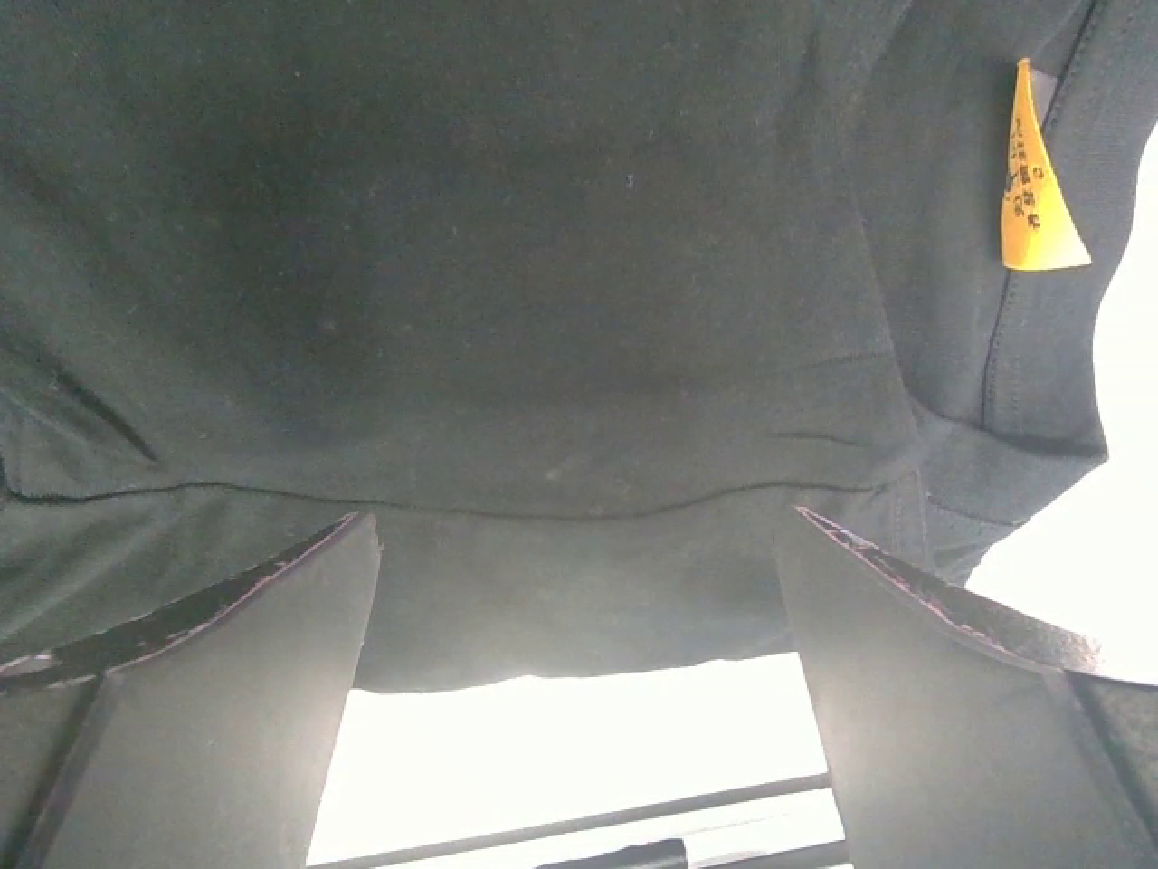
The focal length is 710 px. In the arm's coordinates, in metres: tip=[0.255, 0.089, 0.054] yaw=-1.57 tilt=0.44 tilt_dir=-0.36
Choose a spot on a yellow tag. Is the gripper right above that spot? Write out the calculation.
Yellow tag: at (1039, 234)
Where the gripper would land: (551, 443)
Gap right in the image ≈ 0.110 m
Gap up in the image ≈ 0.053 m
Image right, in the arm's axes = (cos(yaw), sin(yaw)) = (cos(-1.57), sin(-1.57)) = (0.001, -1.000)
Image up, in the arm's axes = (-sin(yaw), cos(yaw)) = (1.000, 0.001)
Move = gap right × image right + gap up × image up = 0.110 × (0.001, -1.000) + 0.053 × (1.000, 0.001) = (0.053, -0.110) m
Target = tip + move = (0.255, 0.089) + (0.053, -0.110) = (0.308, -0.021) m
Distance to move = √(0.053² + (-0.110)²) = 0.122 m
Lined up (within 0.02 m)? 0.122 ≥ 0.02, so no
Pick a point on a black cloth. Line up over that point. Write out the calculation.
Black cloth: at (569, 288)
Where the gripper would land: (551, 443)
Gap right in the image ≈ 0.005 m
Gap up in the image ≈ 0.040 m
Image right, in the arm's axes = (cos(yaw), sin(yaw)) = (cos(-1.57), sin(-1.57)) = (0.001, -1.000)
Image up, in the arm's axes = (-sin(yaw), cos(yaw)) = (1.000, 0.001)
Move = gap right × image right + gap up × image up = 0.005 × (0.001, -1.000) + 0.040 × (1.000, 0.001) = (0.040, -0.005) m
Target = tip + move = (0.255, 0.089) + (0.040, -0.005) = (0.295, 0.084) m
Distance to move = √(0.040² + (-0.005)²) = 0.040 m
Lined up already (within 0.02 m)? 0.040 ≥ 0.02, so no
